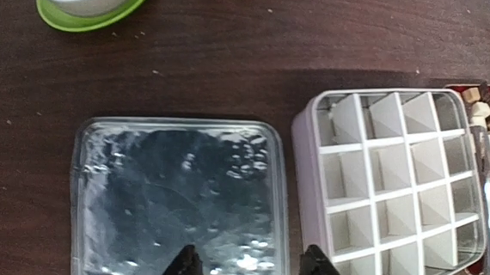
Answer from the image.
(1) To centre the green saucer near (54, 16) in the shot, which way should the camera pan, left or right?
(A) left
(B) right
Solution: (A)
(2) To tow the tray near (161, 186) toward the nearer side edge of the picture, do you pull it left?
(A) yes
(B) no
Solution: (A)
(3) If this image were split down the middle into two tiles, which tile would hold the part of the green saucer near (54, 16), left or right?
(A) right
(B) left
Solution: (B)
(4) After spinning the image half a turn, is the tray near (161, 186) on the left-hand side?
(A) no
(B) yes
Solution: (A)
